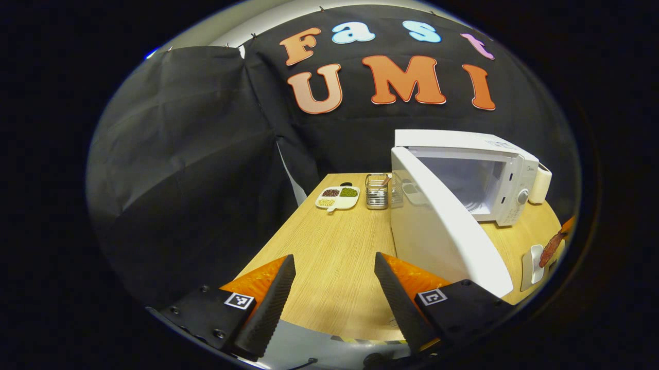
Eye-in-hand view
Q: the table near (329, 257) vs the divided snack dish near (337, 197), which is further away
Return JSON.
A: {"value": "divided snack dish"}
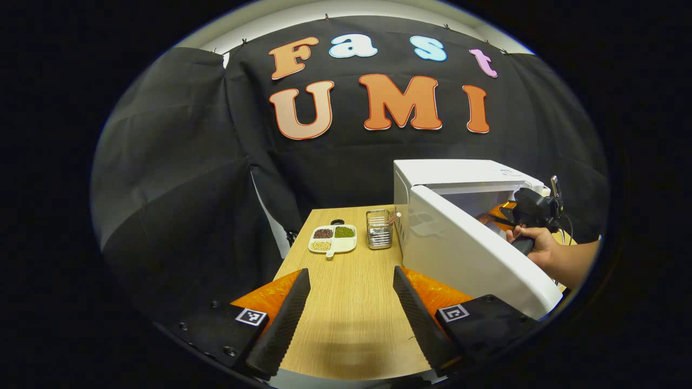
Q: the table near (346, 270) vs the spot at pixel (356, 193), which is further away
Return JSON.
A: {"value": "spot at pixel (356, 193)"}
